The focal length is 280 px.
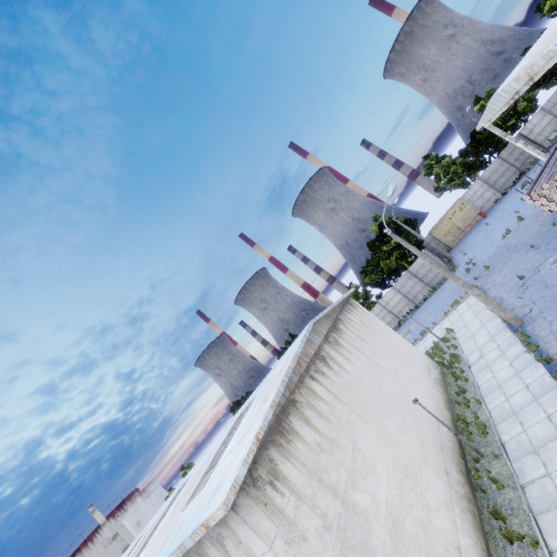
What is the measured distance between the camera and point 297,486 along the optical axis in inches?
287

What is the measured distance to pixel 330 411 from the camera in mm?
10133

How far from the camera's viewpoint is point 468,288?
52.1 ft

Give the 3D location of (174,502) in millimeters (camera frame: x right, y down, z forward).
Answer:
(-5462, 11769, 14625)

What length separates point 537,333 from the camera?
1384 cm

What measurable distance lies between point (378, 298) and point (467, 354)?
21.2 metres

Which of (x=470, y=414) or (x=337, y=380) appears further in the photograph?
(x=470, y=414)

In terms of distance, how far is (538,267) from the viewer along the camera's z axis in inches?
698

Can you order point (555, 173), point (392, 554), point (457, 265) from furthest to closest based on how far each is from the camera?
1. point (457, 265)
2. point (555, 173)
3. point (392, 554)

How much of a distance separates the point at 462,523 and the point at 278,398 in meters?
7.67

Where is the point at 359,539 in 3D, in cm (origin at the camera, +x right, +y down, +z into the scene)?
(204, 661, 707)

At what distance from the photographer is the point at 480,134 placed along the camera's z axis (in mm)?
37781

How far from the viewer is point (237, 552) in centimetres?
637

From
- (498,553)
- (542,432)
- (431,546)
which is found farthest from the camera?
(542,432)

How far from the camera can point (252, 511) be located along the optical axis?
6.30m

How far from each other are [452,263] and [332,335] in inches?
1050

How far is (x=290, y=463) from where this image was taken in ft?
25.2

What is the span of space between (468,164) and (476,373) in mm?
34277

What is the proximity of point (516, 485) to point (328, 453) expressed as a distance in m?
7.05

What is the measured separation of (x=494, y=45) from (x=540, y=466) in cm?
11462

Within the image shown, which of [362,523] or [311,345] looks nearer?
[362,523]

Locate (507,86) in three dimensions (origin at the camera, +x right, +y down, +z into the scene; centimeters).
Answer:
(1402, -1174, 1703)

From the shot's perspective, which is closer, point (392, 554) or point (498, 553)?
point (392, 554)
